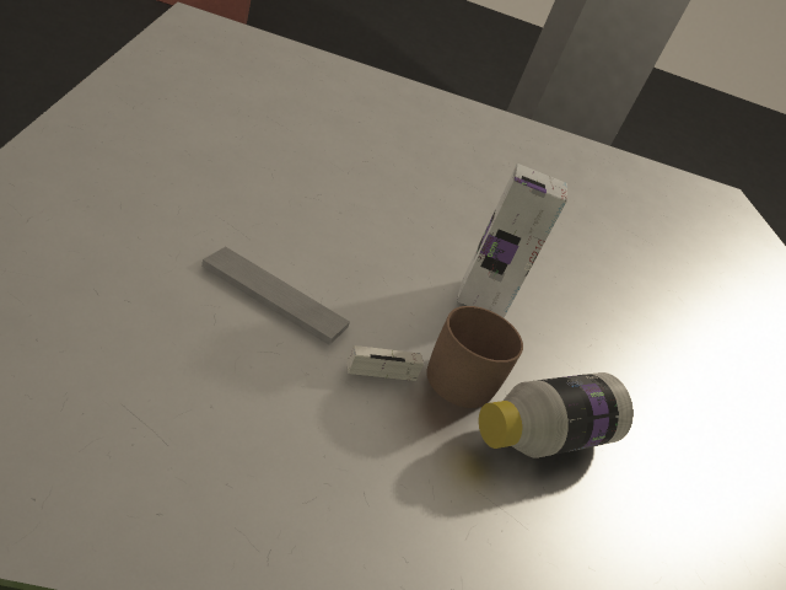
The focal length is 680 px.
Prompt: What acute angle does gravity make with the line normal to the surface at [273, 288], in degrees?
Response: 0°.

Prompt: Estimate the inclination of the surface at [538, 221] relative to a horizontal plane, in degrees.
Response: 90°.

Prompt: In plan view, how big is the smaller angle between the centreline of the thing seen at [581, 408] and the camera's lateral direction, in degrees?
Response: 25°.

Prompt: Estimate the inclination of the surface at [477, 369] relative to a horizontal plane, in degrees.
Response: 89°.

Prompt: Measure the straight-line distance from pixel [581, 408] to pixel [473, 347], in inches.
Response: 4.0 inches.

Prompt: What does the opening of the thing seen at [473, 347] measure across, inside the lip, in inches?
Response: 2.2 inches.

